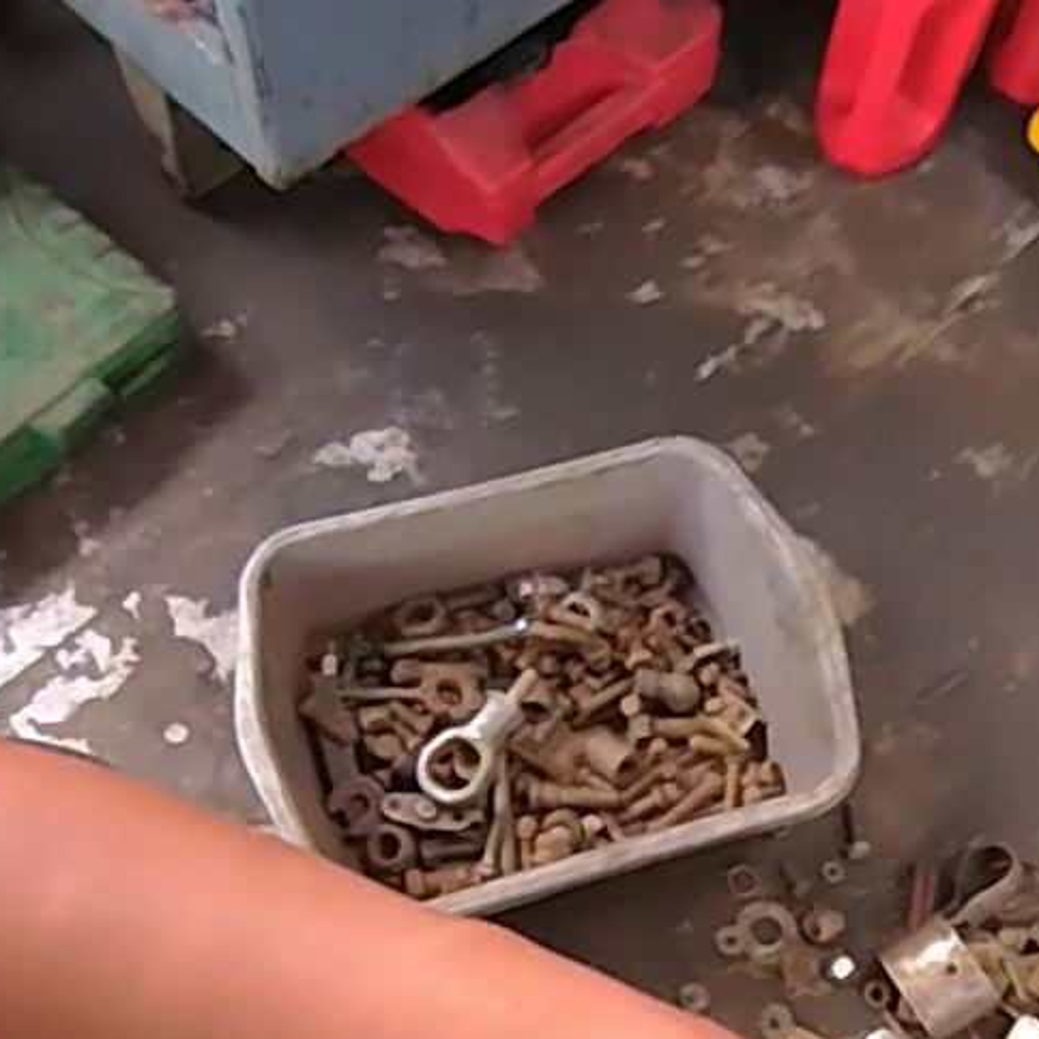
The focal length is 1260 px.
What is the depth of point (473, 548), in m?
0.743
